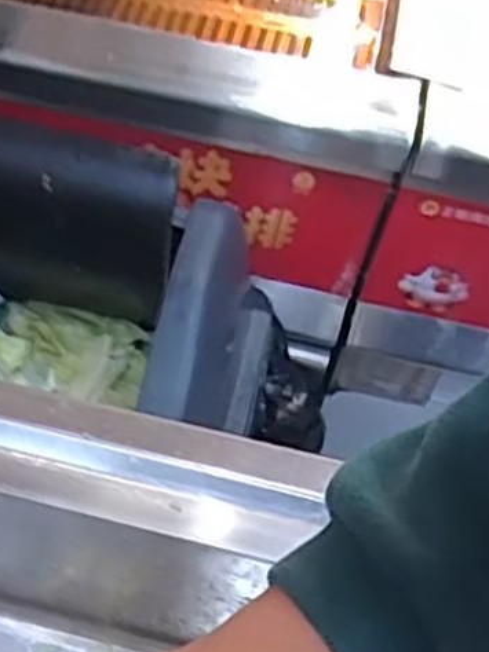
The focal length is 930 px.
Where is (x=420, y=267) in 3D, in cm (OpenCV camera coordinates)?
(16.5, -5.2, 92.3)

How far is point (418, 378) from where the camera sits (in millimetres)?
1034

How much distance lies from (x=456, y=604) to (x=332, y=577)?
0.124 feet

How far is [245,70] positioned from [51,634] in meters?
0.49

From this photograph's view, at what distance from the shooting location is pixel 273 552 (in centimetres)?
54.3

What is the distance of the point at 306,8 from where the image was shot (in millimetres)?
1121

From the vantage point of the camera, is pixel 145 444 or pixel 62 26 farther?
pixel 62 26

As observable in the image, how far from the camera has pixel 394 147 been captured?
802 millimetres

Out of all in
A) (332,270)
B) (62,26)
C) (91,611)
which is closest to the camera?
(91,611)

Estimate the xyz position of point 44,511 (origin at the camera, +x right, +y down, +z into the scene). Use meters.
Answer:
(-0.120, 0.112, 0.542)

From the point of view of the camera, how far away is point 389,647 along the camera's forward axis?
0.937 ft

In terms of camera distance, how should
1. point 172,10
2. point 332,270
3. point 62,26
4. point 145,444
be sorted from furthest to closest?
point 172,10 > point 332,270 > point 62,26 > point 145,444

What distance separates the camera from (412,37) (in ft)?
4.22

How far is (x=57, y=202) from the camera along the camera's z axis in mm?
689

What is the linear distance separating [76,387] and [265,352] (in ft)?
0.66

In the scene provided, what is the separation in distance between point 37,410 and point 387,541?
32.7 centimetres

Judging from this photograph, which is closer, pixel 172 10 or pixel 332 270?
pixel 332 270

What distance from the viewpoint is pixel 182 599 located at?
2.012ft

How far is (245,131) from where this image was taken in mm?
829

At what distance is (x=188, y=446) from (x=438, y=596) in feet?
1.00

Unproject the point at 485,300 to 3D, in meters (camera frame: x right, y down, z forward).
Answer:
(0.227, -0.021, 0.931)

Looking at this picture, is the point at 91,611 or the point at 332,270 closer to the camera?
the point at 91,611

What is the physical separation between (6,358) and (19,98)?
9.12 inches
